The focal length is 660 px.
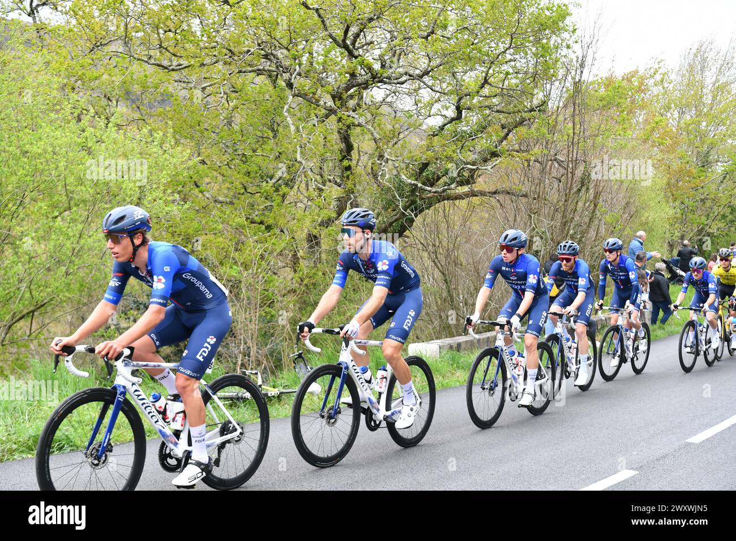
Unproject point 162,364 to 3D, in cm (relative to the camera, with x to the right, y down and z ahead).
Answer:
(-154, 70, 491)

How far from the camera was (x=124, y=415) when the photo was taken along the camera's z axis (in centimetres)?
459

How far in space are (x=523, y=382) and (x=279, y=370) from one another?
690 cm

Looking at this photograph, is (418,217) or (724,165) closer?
(418,217)

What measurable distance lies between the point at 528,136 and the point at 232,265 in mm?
8185

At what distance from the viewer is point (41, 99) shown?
13.9m

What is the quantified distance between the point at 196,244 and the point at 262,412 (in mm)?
10375

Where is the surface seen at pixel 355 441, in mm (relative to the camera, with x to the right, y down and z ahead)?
(-128, 1713, 6598)

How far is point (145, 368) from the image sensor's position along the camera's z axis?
489 cm

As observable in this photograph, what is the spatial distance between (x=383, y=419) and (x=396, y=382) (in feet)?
1.60

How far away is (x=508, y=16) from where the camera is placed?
18812mm

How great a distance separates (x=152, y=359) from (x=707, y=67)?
39.5 meters

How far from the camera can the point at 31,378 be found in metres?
9.16

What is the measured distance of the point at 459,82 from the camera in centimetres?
1906

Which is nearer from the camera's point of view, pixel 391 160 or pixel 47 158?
pixel 47 158

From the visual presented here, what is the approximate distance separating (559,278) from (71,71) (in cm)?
1445

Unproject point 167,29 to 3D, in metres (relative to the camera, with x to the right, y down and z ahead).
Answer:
(-5.79, -6.95, 18.97)

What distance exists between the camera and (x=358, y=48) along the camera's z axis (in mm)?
19344

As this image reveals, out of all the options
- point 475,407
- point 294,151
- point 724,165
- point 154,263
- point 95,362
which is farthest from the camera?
point 724,165

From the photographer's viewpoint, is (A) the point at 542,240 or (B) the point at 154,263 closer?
(B) the point at 154,263

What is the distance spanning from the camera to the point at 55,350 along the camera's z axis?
4.31m

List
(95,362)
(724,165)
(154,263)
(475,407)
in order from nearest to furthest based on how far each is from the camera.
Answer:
(154,263) < (475,407) < (95,362) < (724,165)

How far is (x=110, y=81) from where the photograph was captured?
716 inches
